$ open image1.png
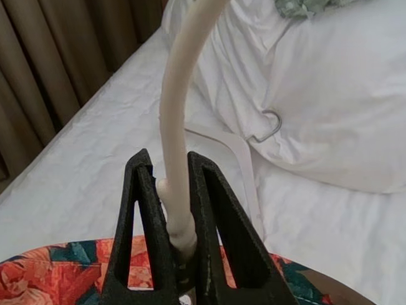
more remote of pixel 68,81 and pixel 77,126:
pixel 68,81
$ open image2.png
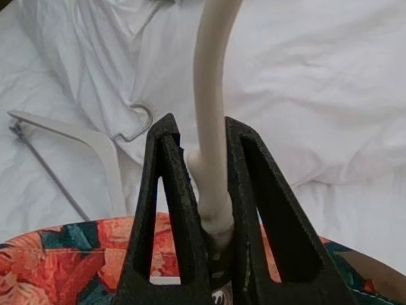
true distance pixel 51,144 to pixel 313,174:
546 mm
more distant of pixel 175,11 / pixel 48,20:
pixel 48,20
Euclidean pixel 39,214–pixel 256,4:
569 mm
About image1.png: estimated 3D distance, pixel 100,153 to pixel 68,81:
797 mm
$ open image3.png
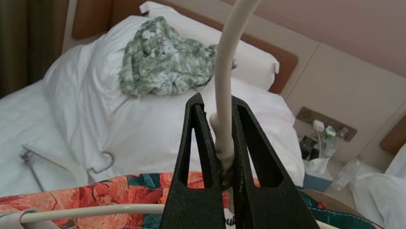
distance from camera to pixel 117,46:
962 mm
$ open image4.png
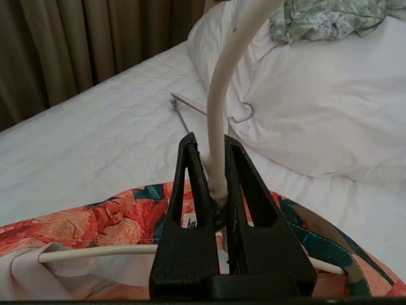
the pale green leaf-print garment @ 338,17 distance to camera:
780 mm
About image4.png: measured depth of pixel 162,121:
969 mm
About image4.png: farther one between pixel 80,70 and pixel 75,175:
pixel 80,70
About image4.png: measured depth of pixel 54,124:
880 mm
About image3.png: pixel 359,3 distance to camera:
1369 mm
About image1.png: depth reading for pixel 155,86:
1231 mm
